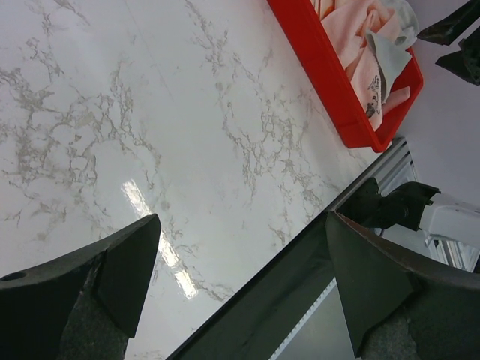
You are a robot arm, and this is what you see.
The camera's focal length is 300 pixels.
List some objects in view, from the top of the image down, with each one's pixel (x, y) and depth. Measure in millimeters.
1. red plastic bin: [300, 22]; 489 mm
2. pink cloth: [346, 28]; 510 mm
3. grey cloth: [392, 60]; 540 mm

